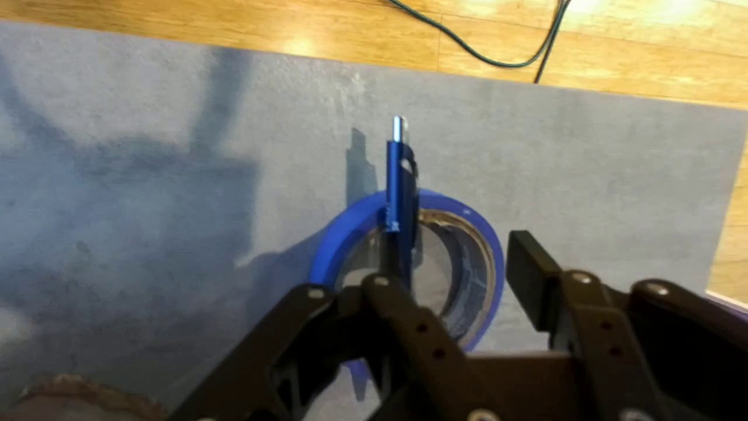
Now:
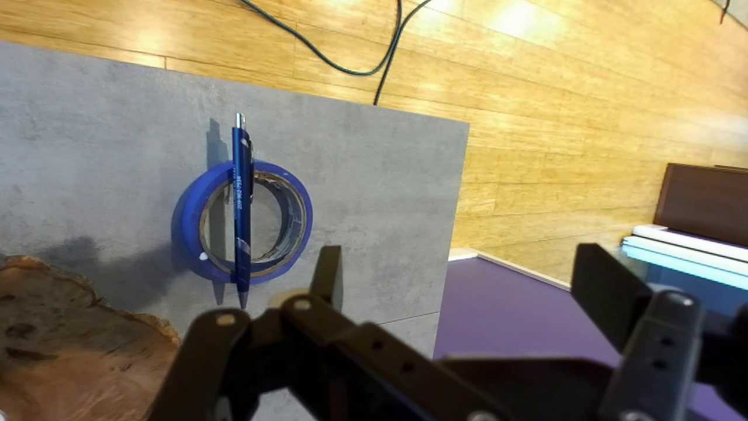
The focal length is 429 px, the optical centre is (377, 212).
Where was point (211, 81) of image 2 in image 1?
[354, 68]
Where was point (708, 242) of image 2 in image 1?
out of view
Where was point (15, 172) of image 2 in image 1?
[80, 223]
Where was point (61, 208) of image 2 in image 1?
[144, 272]
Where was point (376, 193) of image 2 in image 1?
[595, 232]
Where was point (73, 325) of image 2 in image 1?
out of view
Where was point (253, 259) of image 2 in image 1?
hidden
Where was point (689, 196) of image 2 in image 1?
out of view
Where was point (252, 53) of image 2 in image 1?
[393, 53]
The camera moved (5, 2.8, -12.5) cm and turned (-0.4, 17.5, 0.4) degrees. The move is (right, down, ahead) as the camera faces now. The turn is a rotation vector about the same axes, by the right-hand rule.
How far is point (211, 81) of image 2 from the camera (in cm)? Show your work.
Same point in image 1: (354, 68)
Lens distortion: small
Corrected for the turn = (354, 68) rotated by (0.4, -17.5, -0.4) degrees = (215, 56)
Disparity in y = 56 − 81 = -25 px
Pixels from centre = 56 − 212 = -156 px
Depth = (focal length × move down − pixels from centre × move ahead) / disparity = (429 × 2.8 − (-156) × (-12.5)) / (-25) = (1201.2 − 1950) / (-25) = -748.8 / (-25) = 30.0 cm
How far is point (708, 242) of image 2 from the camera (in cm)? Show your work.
Same point in image 1: out of view, so can't triangulate
Depth ≈ 257.3 cm
